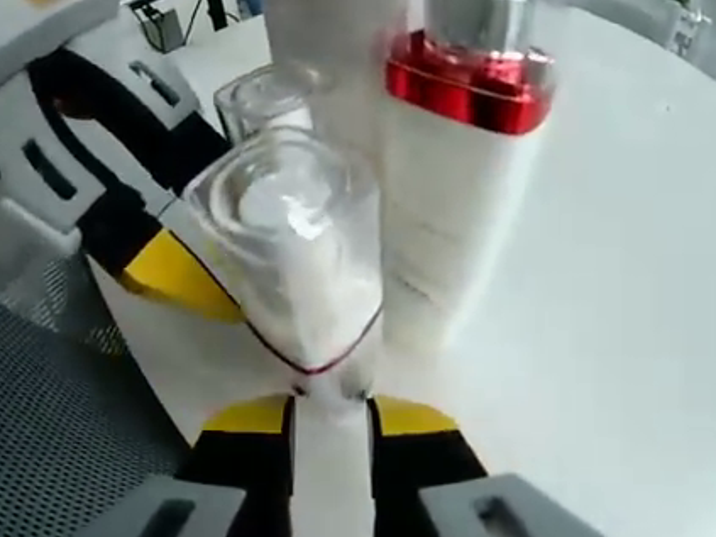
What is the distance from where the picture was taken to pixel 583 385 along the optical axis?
0.471ft

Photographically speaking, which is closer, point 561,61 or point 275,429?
point 275,429

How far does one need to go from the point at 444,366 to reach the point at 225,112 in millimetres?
136

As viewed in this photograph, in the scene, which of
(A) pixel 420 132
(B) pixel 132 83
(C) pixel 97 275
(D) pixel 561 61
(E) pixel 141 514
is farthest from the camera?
(D) pixel 561 61

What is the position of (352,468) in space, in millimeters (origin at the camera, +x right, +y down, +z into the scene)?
(-1, 84, 132)

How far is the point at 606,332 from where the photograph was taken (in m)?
0.157

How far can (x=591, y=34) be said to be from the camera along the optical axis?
0.478 m

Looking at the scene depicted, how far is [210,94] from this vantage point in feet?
1.096

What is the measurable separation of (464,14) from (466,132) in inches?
1.00

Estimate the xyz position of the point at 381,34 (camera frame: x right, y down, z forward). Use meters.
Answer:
(0.007, -0.057, 0.074)

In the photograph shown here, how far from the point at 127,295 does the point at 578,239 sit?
0.281 metres

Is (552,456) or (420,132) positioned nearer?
(420,132)

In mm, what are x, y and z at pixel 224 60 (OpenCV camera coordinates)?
(-178, -280, 397)

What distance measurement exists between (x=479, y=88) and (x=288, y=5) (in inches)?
2.46

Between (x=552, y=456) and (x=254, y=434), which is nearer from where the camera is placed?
(x=254, y=434)

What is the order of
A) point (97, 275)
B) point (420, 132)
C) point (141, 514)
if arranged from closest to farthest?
point (141, 514), point (420, 132), point (97, 275)

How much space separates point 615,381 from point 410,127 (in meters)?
0.164

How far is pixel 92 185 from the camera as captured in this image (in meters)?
0.087

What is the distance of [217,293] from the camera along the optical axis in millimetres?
115

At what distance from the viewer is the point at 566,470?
0.398 feet

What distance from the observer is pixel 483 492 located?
0.056 meters

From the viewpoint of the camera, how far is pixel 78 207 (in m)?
0.083

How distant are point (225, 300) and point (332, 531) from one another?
4.04 inches
